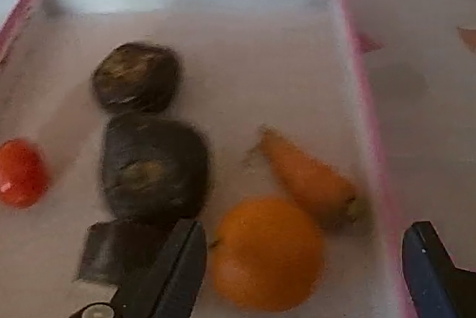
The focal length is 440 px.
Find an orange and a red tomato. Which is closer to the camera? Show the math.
Orange: pixel (268, 248), depth ≈ 13.0 cm
Red tomato: pixel (19, 180), depth ≈ 15.0 cm
Compare the depths: 13.0 < 15.0
Answer: orange
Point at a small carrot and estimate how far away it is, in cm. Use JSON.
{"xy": [328, 196], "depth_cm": 16.1}
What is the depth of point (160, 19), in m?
0.245
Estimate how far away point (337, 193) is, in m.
0.161
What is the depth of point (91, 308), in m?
0.075
